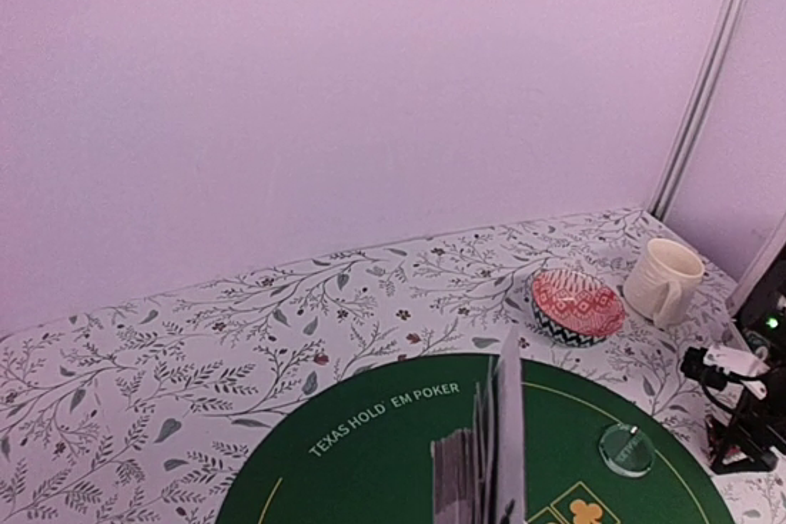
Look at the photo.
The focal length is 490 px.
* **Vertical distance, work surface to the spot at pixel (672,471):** 0.000 m
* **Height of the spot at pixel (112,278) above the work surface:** 0.036 m
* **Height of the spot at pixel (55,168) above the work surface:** 0.186 m
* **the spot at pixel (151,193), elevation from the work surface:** 0.132 m
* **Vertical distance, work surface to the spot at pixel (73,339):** 0.000 m
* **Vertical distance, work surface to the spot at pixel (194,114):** 0.211 m
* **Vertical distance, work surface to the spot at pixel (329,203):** 0.076 m
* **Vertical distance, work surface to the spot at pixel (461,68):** 0.248 m
